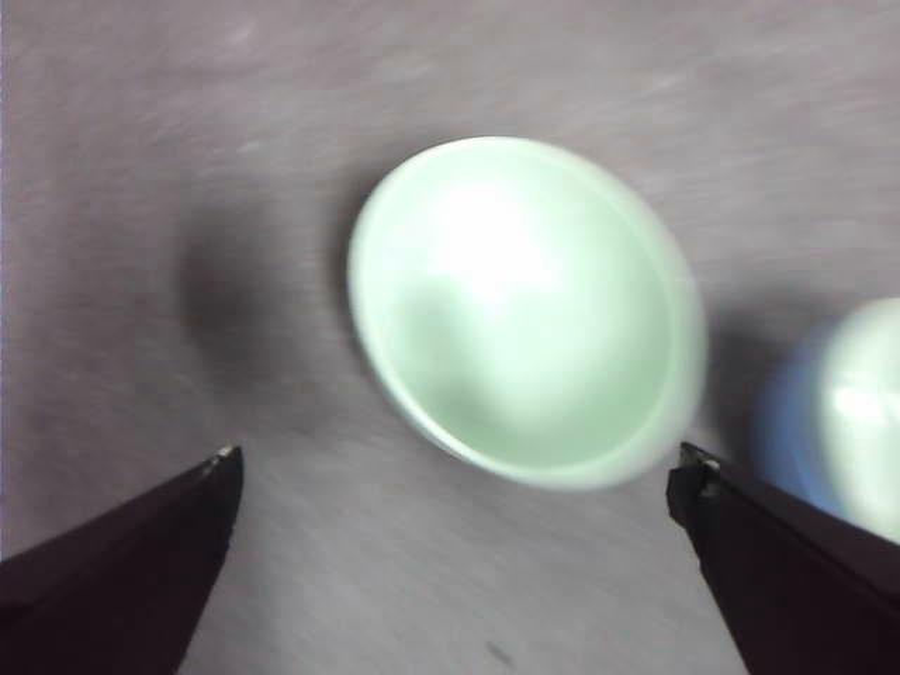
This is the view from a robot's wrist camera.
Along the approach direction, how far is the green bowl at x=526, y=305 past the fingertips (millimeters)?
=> 170 millimeters.
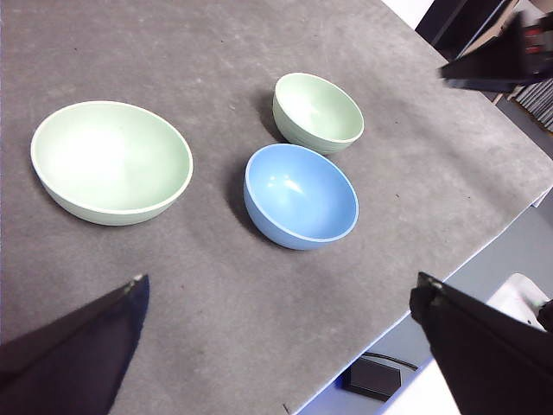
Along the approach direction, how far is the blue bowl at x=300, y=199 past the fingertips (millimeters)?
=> 350 millimeters.
